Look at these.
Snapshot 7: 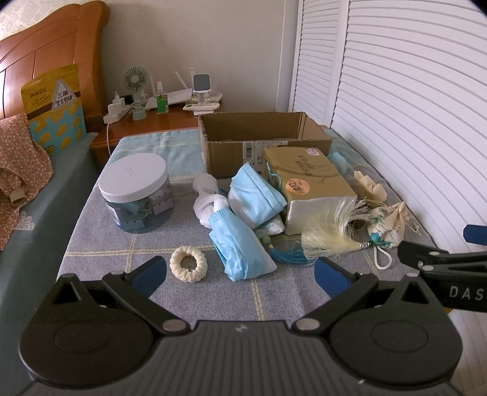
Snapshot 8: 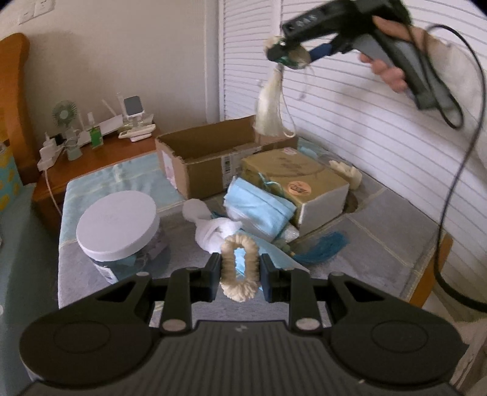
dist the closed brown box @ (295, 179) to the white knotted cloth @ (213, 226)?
Approximately 11.9 cm
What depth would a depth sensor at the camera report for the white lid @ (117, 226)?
Approximately 20.8 cm
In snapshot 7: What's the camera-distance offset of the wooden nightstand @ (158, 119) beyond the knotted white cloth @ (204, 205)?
Approximately 46.8 cm
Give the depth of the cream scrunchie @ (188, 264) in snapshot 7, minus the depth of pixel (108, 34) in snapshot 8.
-34.7 cm
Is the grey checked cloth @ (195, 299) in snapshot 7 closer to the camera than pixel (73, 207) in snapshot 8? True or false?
True
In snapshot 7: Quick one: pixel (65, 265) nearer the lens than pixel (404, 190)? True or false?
True
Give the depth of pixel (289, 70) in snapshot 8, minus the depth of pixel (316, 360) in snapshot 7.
48.7 cm
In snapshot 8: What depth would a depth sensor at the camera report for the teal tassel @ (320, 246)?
Approximately 27.0 cm
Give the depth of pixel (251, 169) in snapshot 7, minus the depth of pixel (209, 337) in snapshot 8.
24.2 cm
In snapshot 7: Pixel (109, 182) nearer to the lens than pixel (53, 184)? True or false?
True
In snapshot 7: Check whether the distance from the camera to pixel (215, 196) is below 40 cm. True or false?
True
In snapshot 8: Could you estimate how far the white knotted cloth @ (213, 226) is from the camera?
Approximately 26.0 cm
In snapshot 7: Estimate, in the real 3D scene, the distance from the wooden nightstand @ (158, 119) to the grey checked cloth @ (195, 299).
Approximately 72.5 cm
